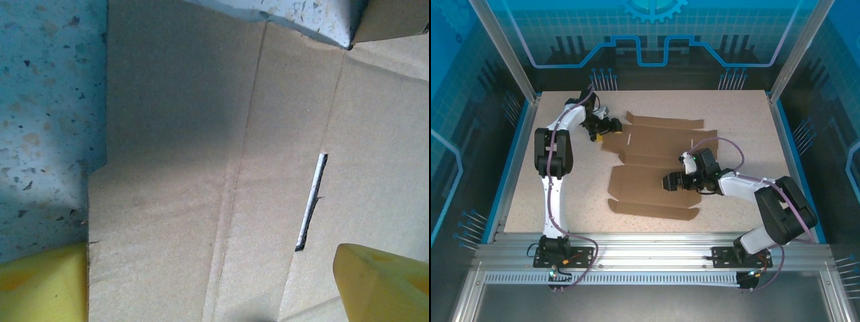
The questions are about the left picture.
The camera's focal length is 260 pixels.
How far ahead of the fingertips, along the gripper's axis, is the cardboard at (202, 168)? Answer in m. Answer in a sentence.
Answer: Counting only the direction the gripper points, the cardboard at (202, 168) is ahead of the jaw tips by 0.024 meters.
